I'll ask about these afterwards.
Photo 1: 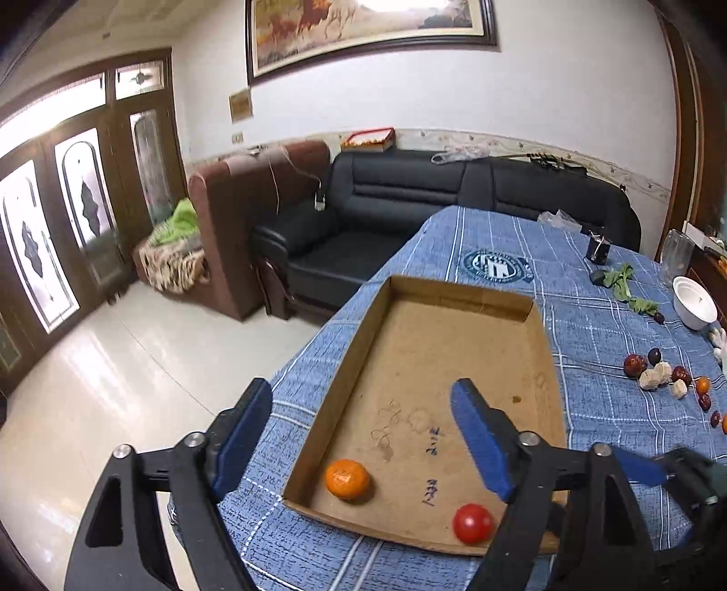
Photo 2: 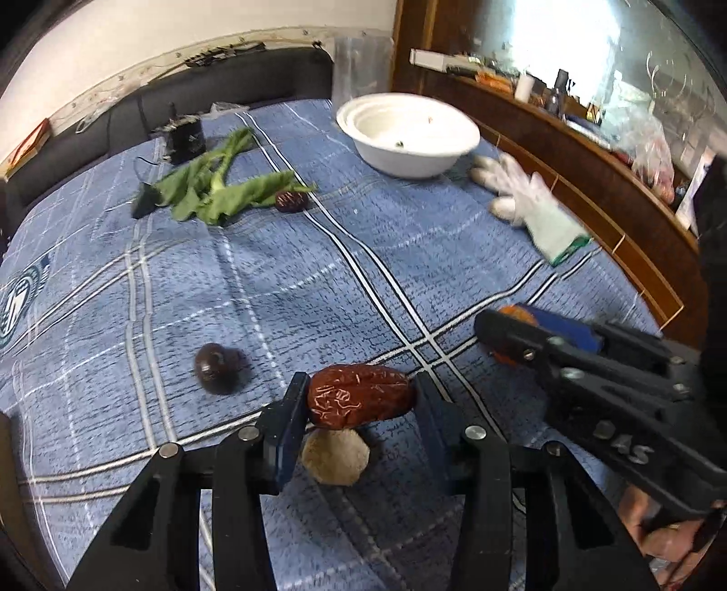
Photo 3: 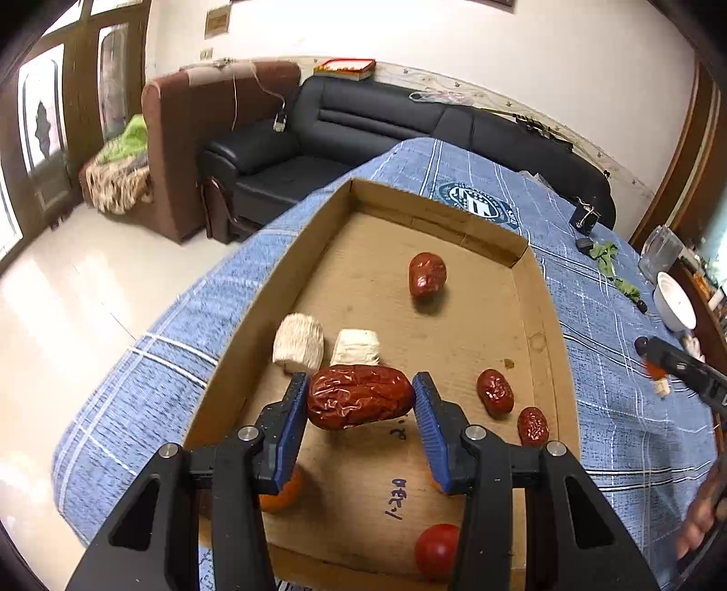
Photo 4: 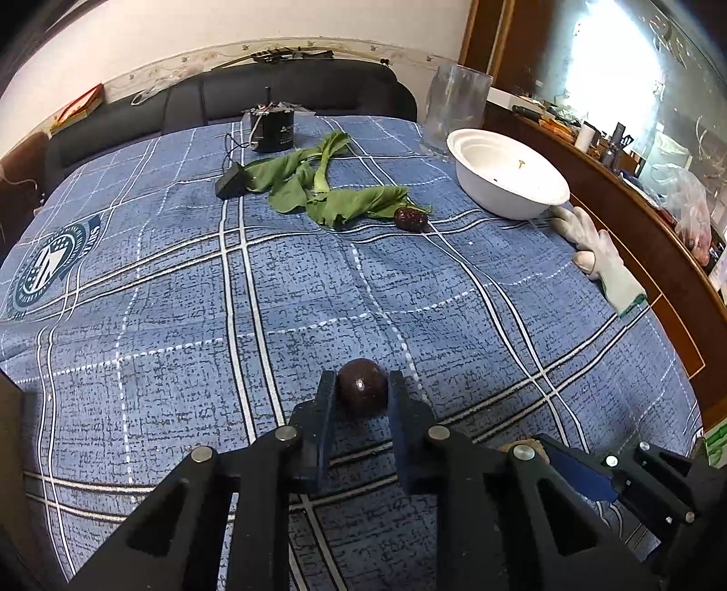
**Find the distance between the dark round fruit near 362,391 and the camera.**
11.1 centimetres

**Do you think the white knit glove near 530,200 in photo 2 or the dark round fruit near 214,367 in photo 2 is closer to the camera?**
The dark round fruit

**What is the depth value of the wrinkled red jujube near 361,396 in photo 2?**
10.7 centimetres

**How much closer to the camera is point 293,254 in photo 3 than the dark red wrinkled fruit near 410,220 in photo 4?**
2.8 centimetres

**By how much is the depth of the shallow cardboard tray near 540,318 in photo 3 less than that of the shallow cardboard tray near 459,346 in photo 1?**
10.2 centimetres

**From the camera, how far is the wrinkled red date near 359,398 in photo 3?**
10.1 centimetres

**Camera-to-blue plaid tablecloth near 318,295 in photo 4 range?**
15.8 centimetres

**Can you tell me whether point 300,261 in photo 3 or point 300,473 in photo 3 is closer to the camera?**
Point 300,473 in photo 3

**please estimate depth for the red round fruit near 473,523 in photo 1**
13.7 centimetres

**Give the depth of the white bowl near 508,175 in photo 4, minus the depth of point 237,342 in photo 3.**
16.0 centimetres

